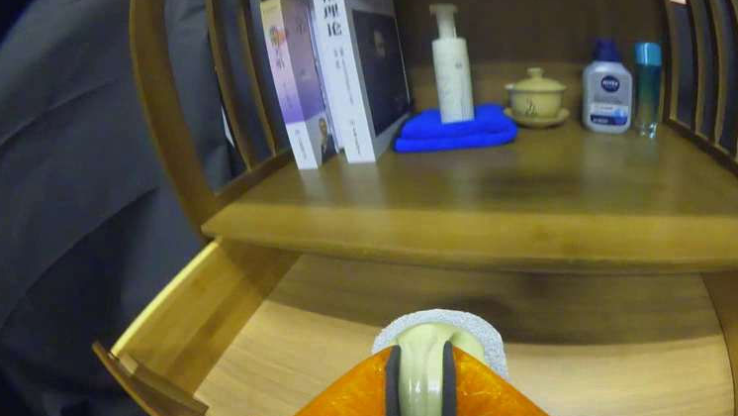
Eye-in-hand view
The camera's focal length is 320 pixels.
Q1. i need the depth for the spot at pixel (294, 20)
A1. 29.9cm.

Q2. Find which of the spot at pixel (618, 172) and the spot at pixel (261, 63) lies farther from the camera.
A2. The spot at pixel (261, 63).

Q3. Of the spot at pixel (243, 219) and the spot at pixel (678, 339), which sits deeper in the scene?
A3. The spot at pixel (243, 219).

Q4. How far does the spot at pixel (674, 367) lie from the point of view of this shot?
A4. 13.0cm.

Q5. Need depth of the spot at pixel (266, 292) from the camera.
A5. 34.1cm.

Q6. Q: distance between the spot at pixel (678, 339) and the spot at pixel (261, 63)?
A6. 54.9cm.

